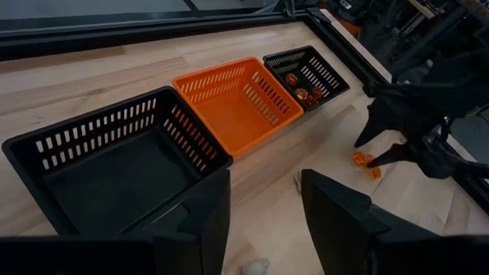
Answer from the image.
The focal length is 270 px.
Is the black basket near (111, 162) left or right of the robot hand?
Left
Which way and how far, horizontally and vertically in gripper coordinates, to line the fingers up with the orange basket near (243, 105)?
1.6cm to the left, then 3.9cm down
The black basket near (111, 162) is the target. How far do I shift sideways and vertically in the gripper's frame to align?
15.0cm to the left, then 6.4cm down
